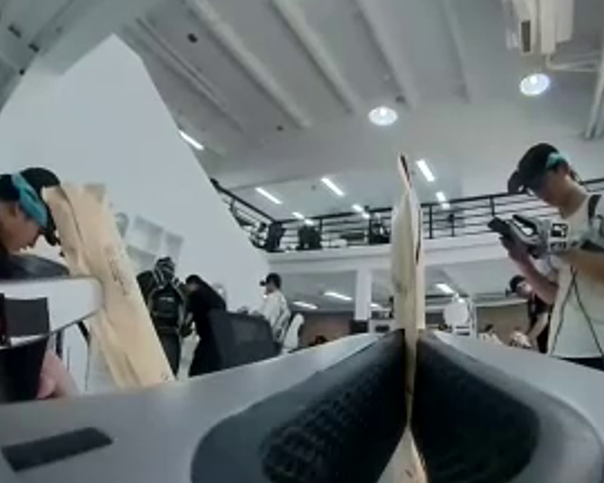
Question: I'm trying to figure out if the spot at pixel x=587, y=296 or the spot at pixel x=520, y=14 is closer to the camera. Which?
Answer: the spot at pixel x=587, y=296

Question: Which one is farther, camera-wise: the spot at pixel x=218, y=32 or the spot at pixel x=148, y=218?
Answer: the spot at pixel x=218, y=32

Question: how far is it the spot at pixel x=520, y=14 to the spot at pixel x=148, y=218
Answer: around 5.13 m

Question: If I drew a straight line from the spot at pixel x=562, y=27 to the spot at pixel x=587, y=296, how long would it be?
Answer: around 4.76 m

Question: Please determine whether the spot at pixel x=155, y=32 is closer to the camera than the spot at pixel x=562, y=27.
Answer: no

Question: Checking: how far is the spot at pixel x=383, y=264 from the spot at pixel x=218, y=32?
Answer: around 5.21 m

